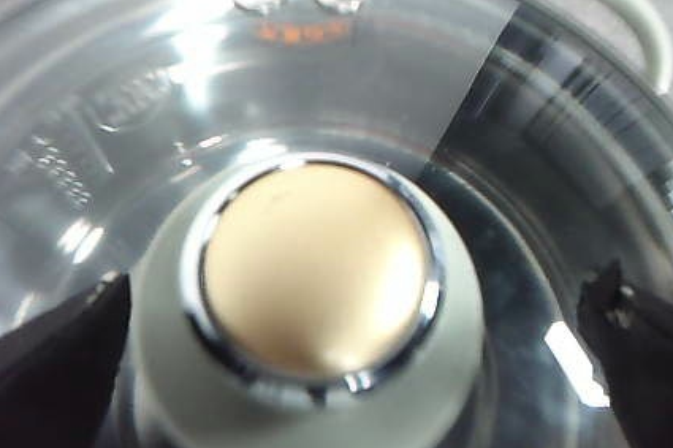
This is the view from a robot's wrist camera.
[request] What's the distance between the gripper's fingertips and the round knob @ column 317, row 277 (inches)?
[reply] 0.5 inches
